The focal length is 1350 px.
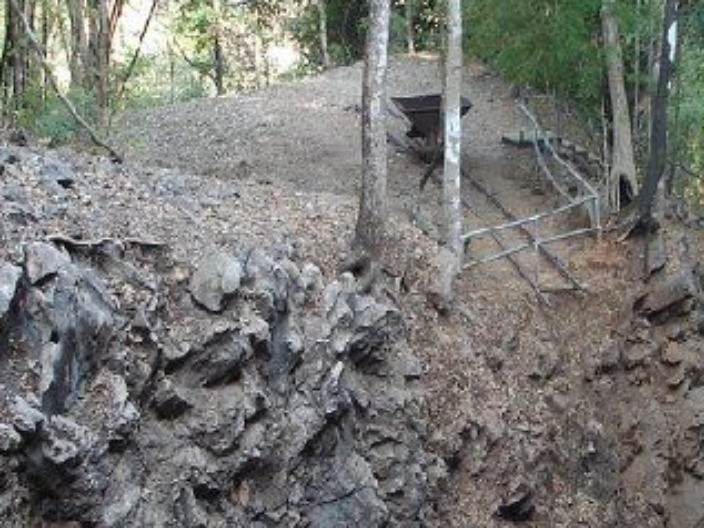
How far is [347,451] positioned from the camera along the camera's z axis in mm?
10153

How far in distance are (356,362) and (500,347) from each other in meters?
2.43

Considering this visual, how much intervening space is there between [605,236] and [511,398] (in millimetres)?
3984

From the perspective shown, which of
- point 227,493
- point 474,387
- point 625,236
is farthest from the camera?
point 625,236

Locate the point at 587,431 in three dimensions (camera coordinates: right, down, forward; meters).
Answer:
(2.38, 1.69, 13.41)

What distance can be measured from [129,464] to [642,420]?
768 centimetres

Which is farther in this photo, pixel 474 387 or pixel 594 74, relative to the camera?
pixel 594 74

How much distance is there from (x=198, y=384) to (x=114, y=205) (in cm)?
183

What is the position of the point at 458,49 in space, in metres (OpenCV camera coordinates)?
(0.99, -1.96, 12.46)

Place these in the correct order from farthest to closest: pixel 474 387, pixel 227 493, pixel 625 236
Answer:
pixel 625 236 > pixel 474 387 > pixel 227 493

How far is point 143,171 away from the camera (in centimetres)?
1244

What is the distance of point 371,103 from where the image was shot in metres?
11.6

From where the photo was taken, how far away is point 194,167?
16262 millimetres

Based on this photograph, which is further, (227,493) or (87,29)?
(87,29)

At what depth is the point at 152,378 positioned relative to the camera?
900 cm

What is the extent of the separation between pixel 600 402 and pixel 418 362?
354 cm

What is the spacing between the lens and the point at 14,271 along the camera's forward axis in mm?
8337

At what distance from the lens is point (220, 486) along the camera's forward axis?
9.11 m

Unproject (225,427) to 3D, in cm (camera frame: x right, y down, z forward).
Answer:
(-85, 111, 922)

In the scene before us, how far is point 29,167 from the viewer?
10.9 meters

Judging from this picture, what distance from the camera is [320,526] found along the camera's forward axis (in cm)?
969

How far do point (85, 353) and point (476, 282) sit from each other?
5.82m
